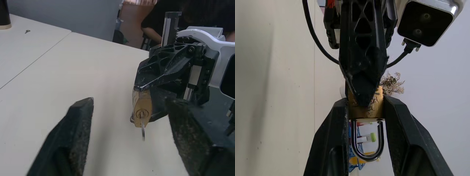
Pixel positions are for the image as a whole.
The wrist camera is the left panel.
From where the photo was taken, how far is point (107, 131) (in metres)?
0.254

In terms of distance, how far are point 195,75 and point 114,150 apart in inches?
6.58

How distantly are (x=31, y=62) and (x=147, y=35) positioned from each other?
0.869 meters

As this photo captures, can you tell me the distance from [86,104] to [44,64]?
322 millimetres

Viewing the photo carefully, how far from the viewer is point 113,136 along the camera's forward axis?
250 millimetres

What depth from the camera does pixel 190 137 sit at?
0.070 metres

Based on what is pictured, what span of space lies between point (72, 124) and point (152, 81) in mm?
54

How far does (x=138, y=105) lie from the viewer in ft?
0.305

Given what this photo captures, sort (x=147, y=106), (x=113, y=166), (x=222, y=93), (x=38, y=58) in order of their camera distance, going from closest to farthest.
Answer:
(x=147, y=106)
(x=222, y=93)
(x=113, y=166)
(x=38, y=58)

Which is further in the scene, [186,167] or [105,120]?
[105,120]

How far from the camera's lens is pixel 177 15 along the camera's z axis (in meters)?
0.144

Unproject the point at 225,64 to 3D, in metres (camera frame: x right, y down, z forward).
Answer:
(0.097, -0.022, 0.129)

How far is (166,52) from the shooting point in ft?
0.372

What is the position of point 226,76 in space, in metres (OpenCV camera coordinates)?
(0.099, -0.011, 0.130)

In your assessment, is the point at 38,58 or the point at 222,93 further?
the point at 38,58

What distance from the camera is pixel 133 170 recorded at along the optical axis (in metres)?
0.212

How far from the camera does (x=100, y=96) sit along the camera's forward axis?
0.319 meters
